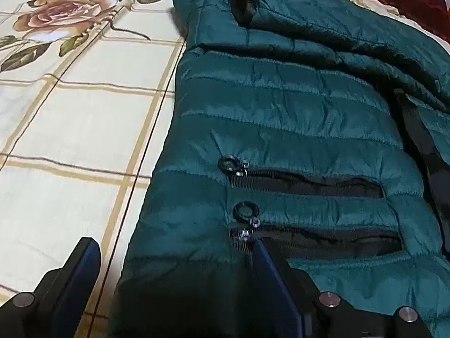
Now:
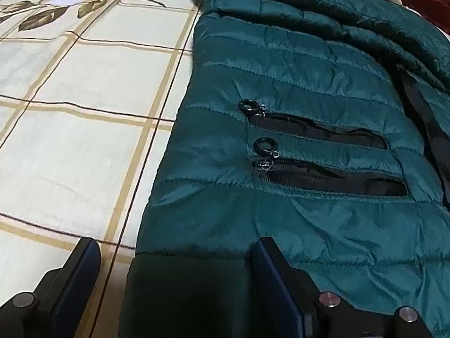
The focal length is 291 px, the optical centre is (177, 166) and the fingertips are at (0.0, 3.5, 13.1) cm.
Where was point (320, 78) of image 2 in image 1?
[311, 118]
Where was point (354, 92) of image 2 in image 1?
[349, 132]
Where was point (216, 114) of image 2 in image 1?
[192, 177]
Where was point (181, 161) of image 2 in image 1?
[152, 236]
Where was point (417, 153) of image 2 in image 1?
[416, 197]
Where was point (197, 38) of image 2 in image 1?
[179, 79]
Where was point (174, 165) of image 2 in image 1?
[145, 240]
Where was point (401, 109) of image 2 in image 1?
[400, 144]
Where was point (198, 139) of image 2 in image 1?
[171, 211]
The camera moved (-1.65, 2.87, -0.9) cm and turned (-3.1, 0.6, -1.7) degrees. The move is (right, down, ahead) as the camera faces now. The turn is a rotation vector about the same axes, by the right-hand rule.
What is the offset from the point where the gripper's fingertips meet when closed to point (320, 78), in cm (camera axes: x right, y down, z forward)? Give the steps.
In image 1: (311, 118)
Lens distortion: too large to triangulate
Depth by eye ≈ 21.3 cm
Right of the camera ≈ 11.9 cm
Down from the camera ≈ -7.4 cm
Offset = (right, down, depth) - fingertips = (11.9, -7.4, 21.3) - (0.0, 3.5, 13.1) = (11.9, -10.9, 8.2) cm
Would the fingertips close on that exact spot? no
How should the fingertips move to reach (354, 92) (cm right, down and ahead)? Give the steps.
In image 1: (349, 132)
Lens distortion: too large to triangulate
Depth by eye ≈ 20.6 cm
Right of the camera ≈ 15.0 cm
Down from the camera ≈ -6.3 cm
Offset = (right, down, depth) - fingertips = (15.0, -6.3, 20.6) - (0.0, 3.5, 13.1) = (15.0, -9.8, 7.5) cm
Would the fingertips close on that exact spot? no
